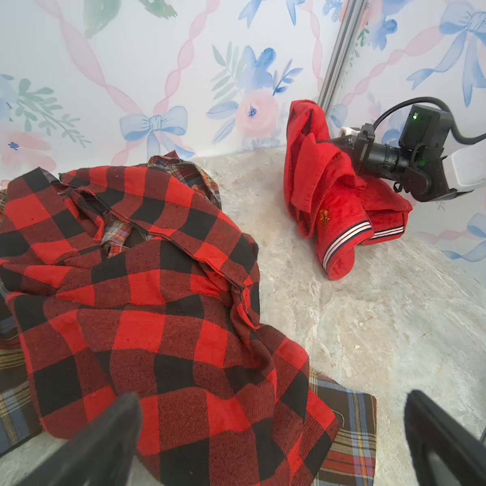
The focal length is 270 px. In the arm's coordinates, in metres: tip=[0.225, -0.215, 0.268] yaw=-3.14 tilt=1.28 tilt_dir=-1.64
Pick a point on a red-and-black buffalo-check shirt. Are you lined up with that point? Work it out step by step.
Red-and-black buffalo-check shirt: at (142, 321)
Where the gripper would land, going straight down: below the picture
Offset right in the picture ≈ -0.093 m
Offset up in the picture ≈ 0.113 m
Picture right, in the arm's axes = (cos(yaw), sin(yaw)) = (cos(-3.14), sin(-3.14)) = (-1.000, -0.002)
Picture up, in the arm's axes = (-sin(yaw), cos(yaw)) = (0.002, -1.000)
Move = offset right * picture right + offset up * picture up = -0.093 * (-1.000, -0.002) + 0.113 * (0.002, -1.000) = (0.093, -0.113) m
Goal = tip + move = (0.225, -0.215) + (0.093, -0.113) = (0.318, -0.328) m
Distance to move = sqrt(0.093^2 + (-0.113)^2) = 0.146 m
Lined up (within 0.02 m)? 0.146 >= 0.02, so no
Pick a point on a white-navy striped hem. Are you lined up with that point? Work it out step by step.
White-navy striped hem: at (361, 227)
Where the gripper would land, going straight down: below the picture
Offset right in the picture ≈ 0.189 m
Offset up in the picture ≈ 0.316 m
Picture right, in the arm's axes = (cos(yaw), sin(yaw)) = (cos(-3.14), sin(-3.14)) = (-1.000, -0.002)
Picture up, in the arm's axes = (-sin(yaw), cos(yaw)) = (0.002, -1.000)
Move = offset right * picture right + offset up * picture up = 0.189 * (-1.000, -0.002) + 0.316 * (0.002, -1.000) = (-0.188, -0.316) m
Goal = tip + move = (0.225, -0.215) + (-0.188, -0.316) = (0.037, -0.531) m
Distance to move = sqrt((-0.188)^2 + (-0.316)^2) = 0.368 m
Lined up (within 0.02 m)? 0.368 >= 0.02, so no
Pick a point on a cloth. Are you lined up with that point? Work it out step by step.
Cloth: at (345, 206)
Where the gripper would land, going straight down: below the picture
Offset right in the picture ≈ 0.165 m
Offset up in the picture ≈ 0.353 m
Picture right, in the arm's axes = (cos(yaw), sin(yaw)) = (cos(-3.14), sin(-3.14)) = (-1.000, -0.002)
Picture up, in the arm's axes = (-sin(yaw), cos(yaw)) = (0.002, -1.000)
Move = offset right * picture right + offset up * picture up = 0.165 * (-1.000, -0.002) + 0.353 * (0.002, -1.000) = (-0.164, -0.353) m
Goal = tip + move = (0.225, -0.215) + (-0.164, -0.353) = (0.061, -0.568) m
Distance to move = sqrt((-0.164)^2 + (-0.353)^2) = 0.389 m
Lined up (within 0.02 m)? 0.389 >= 0.02, so no
